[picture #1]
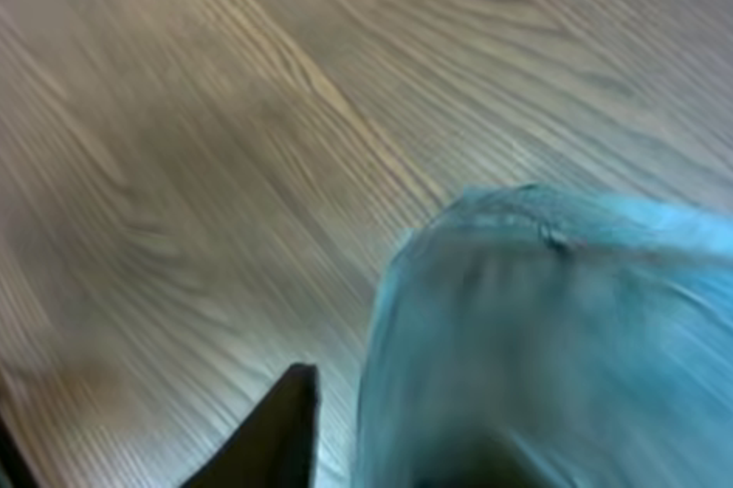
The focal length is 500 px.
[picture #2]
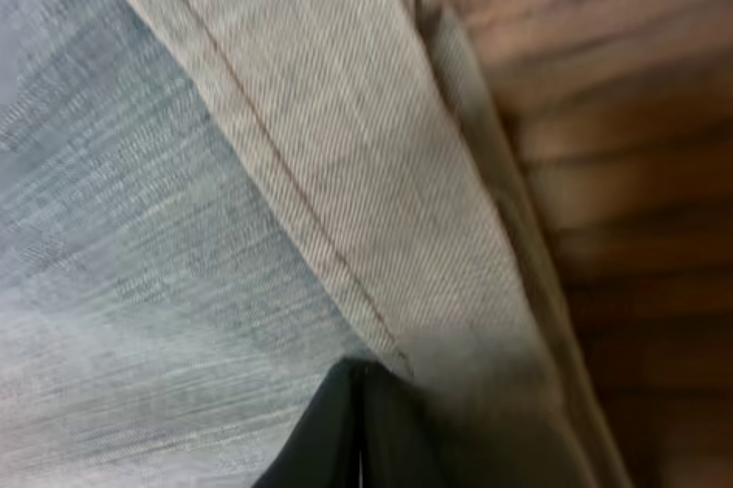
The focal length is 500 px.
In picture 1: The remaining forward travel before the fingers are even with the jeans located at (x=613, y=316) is 15 cm.
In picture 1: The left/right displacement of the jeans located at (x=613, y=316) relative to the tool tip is 14 cm to the right.
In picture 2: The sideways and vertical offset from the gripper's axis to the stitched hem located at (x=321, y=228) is 1 cm to the left and 3 cm up.
